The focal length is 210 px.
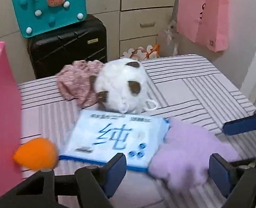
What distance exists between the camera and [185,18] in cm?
94.8

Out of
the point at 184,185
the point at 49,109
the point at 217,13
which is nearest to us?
the point at 184,185

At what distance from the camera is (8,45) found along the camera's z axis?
0.912 meters

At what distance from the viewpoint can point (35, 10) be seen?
0.720 meters

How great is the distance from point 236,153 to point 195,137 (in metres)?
0.063

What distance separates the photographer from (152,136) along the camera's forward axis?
0.248 m

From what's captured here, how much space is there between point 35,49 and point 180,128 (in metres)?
0.739

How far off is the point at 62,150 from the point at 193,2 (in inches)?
35.37

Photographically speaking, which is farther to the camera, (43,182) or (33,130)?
(33,130)

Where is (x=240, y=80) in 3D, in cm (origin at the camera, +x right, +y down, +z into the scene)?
(48.2, -10.4, 80.6)

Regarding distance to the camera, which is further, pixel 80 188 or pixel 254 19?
pixel 254 19

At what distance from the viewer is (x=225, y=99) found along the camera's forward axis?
1.118ft

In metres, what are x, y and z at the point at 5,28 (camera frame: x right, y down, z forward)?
(-0.620, -0.366, 0.847)

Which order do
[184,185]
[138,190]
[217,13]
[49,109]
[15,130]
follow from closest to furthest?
[184,185] < [138,190] < [15,130] < [49,109] < [217,13]

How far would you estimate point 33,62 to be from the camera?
2.658 feet

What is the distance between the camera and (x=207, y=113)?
1.031 ft

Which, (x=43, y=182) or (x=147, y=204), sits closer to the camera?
(x=43, y=182)

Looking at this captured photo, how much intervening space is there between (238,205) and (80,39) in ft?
2.892

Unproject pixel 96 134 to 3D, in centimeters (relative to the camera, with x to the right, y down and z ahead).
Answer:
(-4.1, 3.8, 26.3)

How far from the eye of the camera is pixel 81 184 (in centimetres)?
9.2

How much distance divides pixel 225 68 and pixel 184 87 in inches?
24.96

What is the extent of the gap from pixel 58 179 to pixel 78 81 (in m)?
0.223

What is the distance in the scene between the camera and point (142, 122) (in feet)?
0.873
